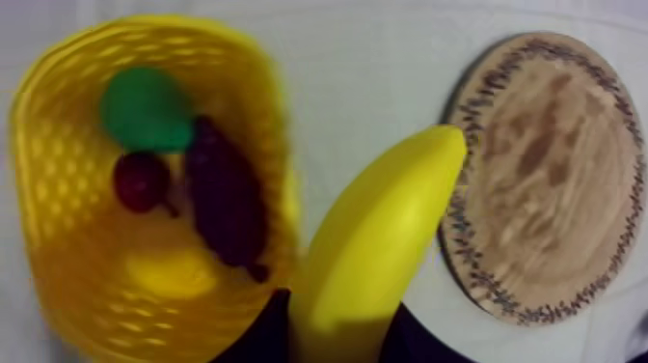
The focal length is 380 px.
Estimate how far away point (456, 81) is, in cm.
32.6
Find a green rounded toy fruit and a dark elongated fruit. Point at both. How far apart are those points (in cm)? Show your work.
Green rounded toy fruit: pixel (146, 107), depth ≈ 24.1 cm
Dark elongated fruit: pixel (224, 197), depth ≈ 25.6 cm
Difference across the image ≈ 8.5 cm
Depth difference = 25.6 − 24.1 = 1.5 cm
Distance = √(difference across the image² + depth difference²) = √(8.5² + 1.5²) = 8.6 cm
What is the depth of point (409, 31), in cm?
31.6
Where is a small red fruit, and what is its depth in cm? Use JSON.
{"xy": [139, 180], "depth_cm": 26.5}
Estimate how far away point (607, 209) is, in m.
0.356
